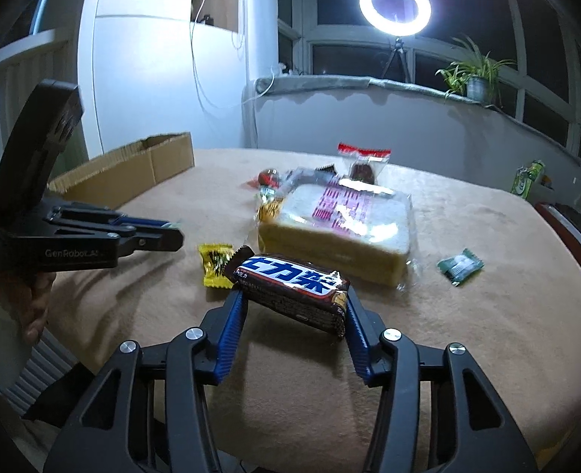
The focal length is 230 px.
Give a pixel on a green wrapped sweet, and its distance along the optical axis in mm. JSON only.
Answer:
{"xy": [460, 266], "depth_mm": 148}

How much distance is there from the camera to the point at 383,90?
61.3 cm

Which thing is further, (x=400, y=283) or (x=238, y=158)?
(x=238, y=158)

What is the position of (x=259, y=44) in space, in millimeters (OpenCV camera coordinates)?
(-131, -795, 708)

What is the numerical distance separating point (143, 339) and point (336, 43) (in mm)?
1665

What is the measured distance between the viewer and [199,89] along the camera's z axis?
0.539 metres

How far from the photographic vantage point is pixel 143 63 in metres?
0.333

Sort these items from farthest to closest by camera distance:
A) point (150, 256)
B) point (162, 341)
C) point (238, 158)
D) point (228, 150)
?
1. point (228, 150)
2. point (238, 158)
3. point (150, 256)
4. point (162, 341)

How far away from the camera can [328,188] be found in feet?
0.583

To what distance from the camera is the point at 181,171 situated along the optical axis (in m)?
0.358

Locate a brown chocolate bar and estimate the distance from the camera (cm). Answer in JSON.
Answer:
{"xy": [291, 290], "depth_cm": 10.1}

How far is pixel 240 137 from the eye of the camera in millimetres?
818

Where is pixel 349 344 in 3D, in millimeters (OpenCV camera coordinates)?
(26, 47, 91)

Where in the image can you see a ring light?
[394, 11]

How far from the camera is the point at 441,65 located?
35.89 inches

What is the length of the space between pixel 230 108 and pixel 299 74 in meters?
0.613

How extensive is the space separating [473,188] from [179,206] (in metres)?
0.461

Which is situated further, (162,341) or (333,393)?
(162,341)

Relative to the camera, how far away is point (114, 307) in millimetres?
124

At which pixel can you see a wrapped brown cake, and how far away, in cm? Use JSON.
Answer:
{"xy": [362, 163], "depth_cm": 21.6}

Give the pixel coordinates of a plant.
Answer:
[476, 79]

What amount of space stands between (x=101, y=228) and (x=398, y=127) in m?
0.819
